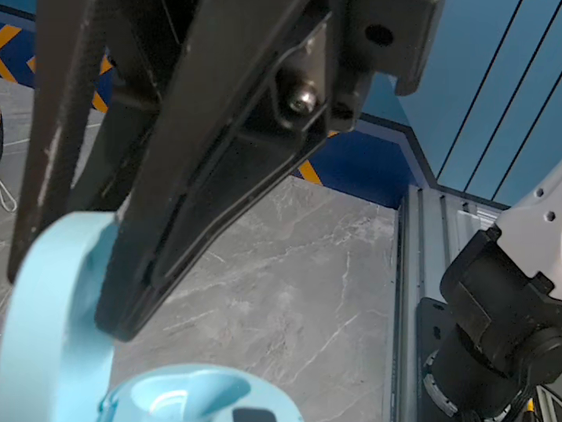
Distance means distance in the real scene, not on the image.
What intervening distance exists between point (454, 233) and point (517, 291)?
0.306 meters

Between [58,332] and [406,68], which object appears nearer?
[58,332]

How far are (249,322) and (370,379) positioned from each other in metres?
0.115

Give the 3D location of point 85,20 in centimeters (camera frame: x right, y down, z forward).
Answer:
(-4.0, -3.6, 10.2)

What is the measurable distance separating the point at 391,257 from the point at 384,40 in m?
0.500

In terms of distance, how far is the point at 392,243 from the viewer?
2.096 ft

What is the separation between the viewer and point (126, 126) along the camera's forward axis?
0.140m

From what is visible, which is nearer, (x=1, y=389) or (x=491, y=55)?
(x=1, y=389)

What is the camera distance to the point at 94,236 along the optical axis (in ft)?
0.294

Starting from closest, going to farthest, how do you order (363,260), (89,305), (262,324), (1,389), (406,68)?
1. (1,389)
2. (89,305)
3. (406,68)
4. (262,324)
5. (363,260)

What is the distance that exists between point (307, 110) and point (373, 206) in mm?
571

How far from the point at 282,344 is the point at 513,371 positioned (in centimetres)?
17.9

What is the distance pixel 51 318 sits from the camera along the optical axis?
2.83 inches

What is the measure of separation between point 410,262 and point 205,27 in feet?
1.788

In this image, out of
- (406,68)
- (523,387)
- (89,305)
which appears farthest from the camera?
(523,387)

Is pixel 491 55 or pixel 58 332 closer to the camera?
pixel 58 332

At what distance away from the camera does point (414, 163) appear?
727mm

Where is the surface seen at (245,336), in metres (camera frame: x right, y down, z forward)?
(-0.036, 0.105, 0.474)

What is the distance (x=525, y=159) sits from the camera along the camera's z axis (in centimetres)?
70.0

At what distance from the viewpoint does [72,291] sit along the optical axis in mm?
78

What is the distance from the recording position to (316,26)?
0.105 meters

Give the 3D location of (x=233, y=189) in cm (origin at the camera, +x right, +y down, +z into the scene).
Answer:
(-1.3, -0.5, 12.9)

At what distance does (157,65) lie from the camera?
0.132m
